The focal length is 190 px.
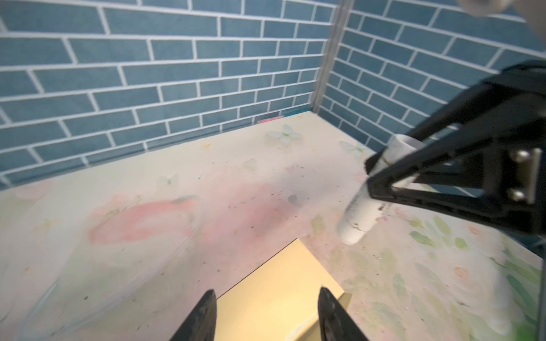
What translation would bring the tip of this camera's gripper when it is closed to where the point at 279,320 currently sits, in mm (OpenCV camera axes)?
(20, 126, 178)

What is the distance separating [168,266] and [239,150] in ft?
1.05

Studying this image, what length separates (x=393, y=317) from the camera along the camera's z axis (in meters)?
0.30

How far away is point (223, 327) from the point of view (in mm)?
258

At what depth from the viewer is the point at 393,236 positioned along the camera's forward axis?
402 mm

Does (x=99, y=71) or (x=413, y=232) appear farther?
(x=413, y=232)

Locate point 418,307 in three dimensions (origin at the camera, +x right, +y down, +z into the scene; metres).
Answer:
(0.251, 0.185, 0.312)

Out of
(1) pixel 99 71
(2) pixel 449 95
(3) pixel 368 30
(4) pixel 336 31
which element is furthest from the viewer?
(4) pixel 336 31

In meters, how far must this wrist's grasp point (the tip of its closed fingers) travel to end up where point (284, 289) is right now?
0.23

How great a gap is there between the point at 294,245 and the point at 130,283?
263 millimetres

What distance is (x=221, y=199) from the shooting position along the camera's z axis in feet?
1.33

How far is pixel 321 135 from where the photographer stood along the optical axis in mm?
646

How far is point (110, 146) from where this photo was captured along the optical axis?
0.45 meters

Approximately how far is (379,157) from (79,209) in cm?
47.6

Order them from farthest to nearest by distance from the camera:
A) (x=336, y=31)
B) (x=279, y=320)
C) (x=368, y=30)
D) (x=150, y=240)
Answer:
(x=336, y=31) > (x=368, y=30) > (x=150, y=240) > (x=279, y=320)

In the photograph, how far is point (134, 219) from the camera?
0.35m

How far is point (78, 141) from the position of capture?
1.346 ft

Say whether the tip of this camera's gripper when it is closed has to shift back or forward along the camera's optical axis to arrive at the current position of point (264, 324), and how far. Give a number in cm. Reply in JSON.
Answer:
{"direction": "forward", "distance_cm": 17.3}

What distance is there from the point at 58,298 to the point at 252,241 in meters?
0.28

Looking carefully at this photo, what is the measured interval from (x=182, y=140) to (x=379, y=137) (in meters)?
0.65

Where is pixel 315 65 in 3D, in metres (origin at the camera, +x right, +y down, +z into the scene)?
(0.180, -0.409, 0.693)

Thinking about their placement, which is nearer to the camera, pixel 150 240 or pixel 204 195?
pixel 150 240

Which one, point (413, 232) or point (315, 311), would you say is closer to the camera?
point (315, 311)

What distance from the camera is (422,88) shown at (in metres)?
0.53

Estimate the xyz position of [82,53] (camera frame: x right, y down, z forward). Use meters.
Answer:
(-0.323, -0.221, 0.338)

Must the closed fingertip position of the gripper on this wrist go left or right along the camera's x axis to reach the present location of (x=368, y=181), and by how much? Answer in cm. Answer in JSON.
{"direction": "right", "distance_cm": 7.5}

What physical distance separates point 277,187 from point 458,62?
52.0 cm
